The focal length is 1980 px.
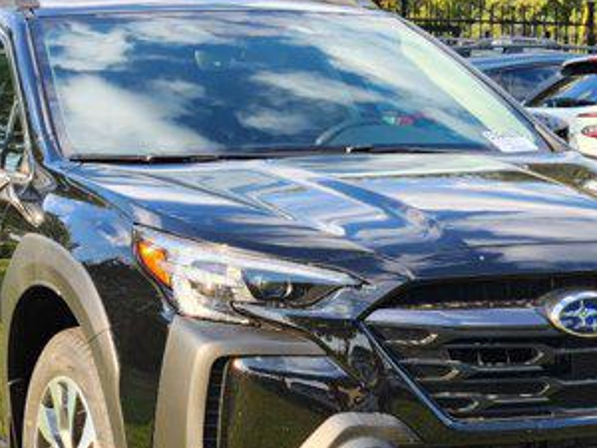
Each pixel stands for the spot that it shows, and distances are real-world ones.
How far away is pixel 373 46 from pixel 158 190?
1.61m

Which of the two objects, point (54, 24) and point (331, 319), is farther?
point (54, 24)

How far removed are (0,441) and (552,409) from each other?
1.89 m

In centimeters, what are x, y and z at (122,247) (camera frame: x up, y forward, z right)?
(-6, 514, -46)

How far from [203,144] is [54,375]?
88 centimetres

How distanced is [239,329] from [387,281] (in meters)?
0.38

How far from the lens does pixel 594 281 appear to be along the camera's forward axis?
197 inches

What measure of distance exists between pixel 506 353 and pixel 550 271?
0.23 meters

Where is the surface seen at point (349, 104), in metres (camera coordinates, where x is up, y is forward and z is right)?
(0.38, 6.31, 0.16)

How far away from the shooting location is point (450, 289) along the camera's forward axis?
4890mm

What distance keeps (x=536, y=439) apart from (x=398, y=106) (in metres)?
1.75

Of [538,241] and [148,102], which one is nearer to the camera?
[538,241]

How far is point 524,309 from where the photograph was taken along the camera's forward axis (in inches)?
193

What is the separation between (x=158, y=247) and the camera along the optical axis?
197 inches

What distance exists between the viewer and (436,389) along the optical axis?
4.88 metres

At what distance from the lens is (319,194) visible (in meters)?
5.33

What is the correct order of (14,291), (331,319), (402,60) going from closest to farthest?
(331,319), (14,291), (402,60)

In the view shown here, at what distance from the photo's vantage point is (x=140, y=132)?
5.92m

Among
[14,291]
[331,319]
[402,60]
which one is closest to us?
[331,319]

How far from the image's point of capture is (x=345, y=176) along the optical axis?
5.59 metres

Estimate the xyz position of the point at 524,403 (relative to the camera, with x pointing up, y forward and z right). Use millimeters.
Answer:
(-446, 4932, 563)

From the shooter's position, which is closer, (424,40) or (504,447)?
(504,447)

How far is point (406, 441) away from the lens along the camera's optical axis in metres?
4.85
